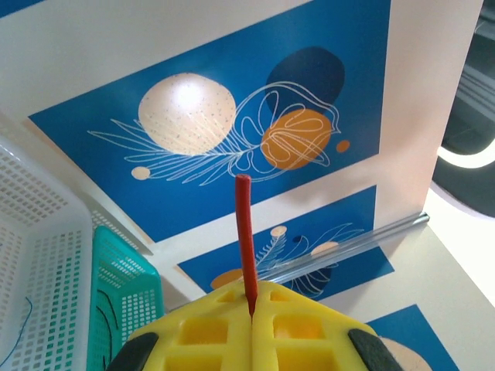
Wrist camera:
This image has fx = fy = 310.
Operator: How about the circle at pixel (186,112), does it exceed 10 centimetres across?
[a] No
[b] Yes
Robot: b
